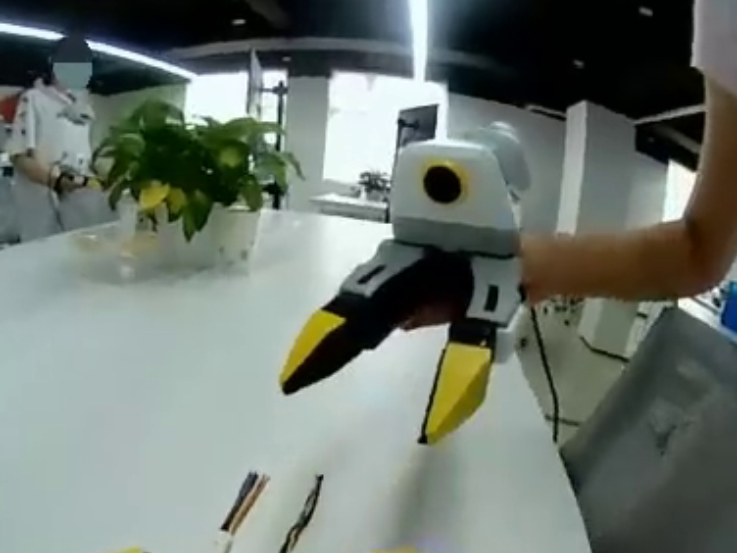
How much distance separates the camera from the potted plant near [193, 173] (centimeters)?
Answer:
63.8 cm
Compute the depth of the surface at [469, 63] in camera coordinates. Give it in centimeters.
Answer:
442.1 cm
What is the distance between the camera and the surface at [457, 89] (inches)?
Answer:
204.9 in
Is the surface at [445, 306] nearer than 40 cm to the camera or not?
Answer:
Yes
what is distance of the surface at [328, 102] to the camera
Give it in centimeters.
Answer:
532.2 cm
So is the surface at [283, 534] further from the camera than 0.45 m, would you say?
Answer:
No
